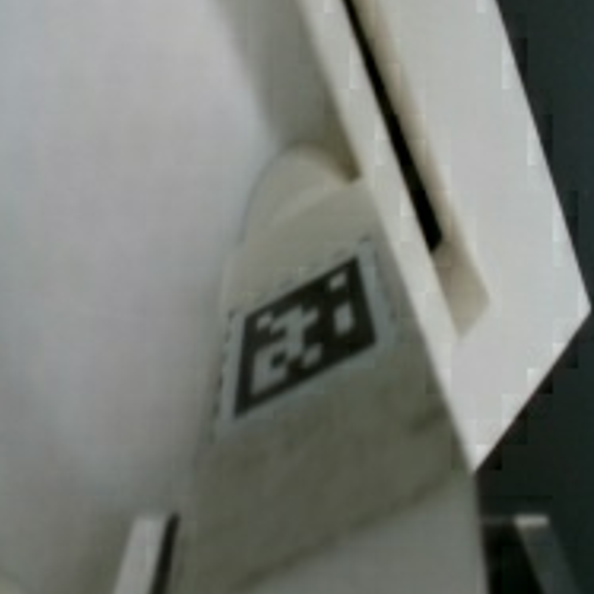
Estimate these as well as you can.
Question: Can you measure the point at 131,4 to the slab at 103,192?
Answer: I get 2.8cm.

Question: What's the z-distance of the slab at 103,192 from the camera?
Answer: I'd say 13.2cm.

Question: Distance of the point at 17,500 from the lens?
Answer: 14.6cm from the camera.

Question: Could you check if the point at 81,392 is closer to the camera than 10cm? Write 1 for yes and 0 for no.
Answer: 0

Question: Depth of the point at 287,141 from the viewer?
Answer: Close to 13.4cm.

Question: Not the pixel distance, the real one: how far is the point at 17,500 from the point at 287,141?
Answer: Close to 9.6cm.

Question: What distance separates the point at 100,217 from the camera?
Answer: 13.3cm, roughly.

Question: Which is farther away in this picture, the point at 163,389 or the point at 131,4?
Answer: I'd go with the point at 163,389.

